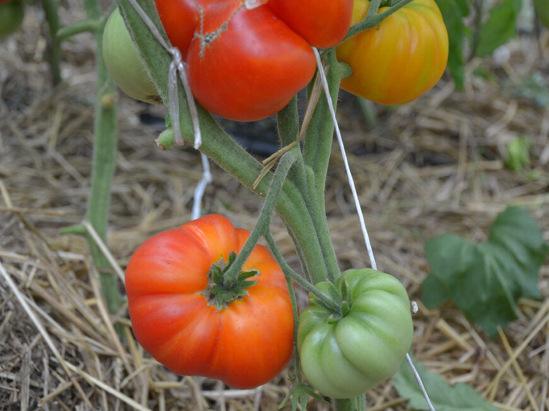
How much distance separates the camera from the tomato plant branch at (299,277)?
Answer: 38.4 cm or so.
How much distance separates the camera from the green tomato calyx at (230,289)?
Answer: 39.9 cm or so.
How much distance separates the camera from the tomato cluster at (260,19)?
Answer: 37.6 cm or so.
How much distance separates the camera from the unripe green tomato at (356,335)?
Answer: 37.4 cm or so.
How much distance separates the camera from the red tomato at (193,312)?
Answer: 39.7 cm or so.
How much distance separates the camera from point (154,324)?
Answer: 39.6 cm or so.
